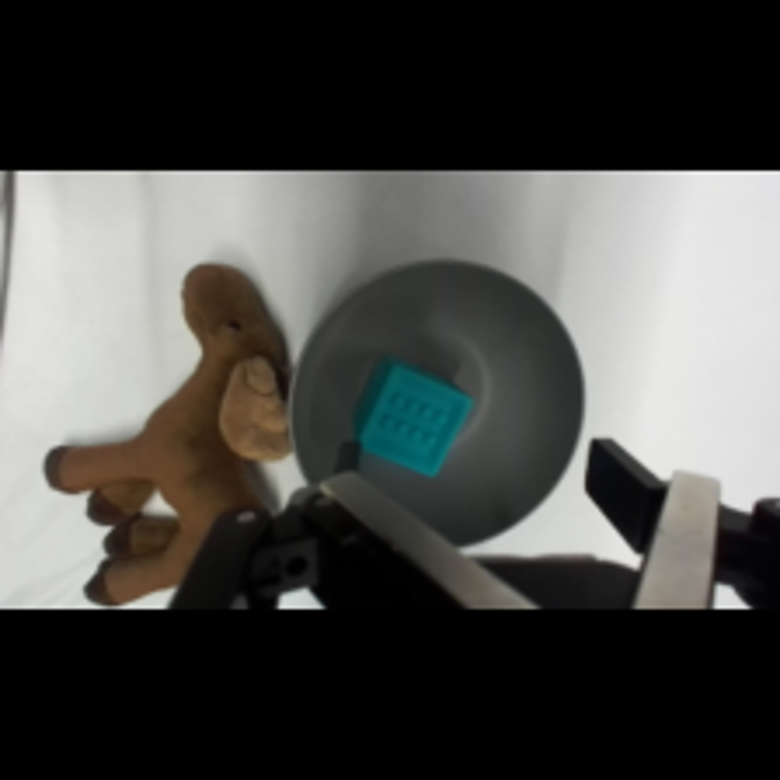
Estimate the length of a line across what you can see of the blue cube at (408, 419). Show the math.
Real size ≈ 5.9 cm
Edge pixels: (387, 462), (431, 375)
Apparent size = √((431 − 387)² + (462 − 375)²) = 97 px
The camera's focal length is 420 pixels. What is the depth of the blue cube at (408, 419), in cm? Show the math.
Depth = focal length × real size / apparent size = 420 × 5.9 / 97 = 25.5 cm
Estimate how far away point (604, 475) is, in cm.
13.5
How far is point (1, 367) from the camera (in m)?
0.28
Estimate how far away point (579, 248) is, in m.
0.29
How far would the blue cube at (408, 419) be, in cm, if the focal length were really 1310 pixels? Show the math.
Depth = focal length × real size / apparent size = 1310 × 5.9 / 97 = 79.7 cm
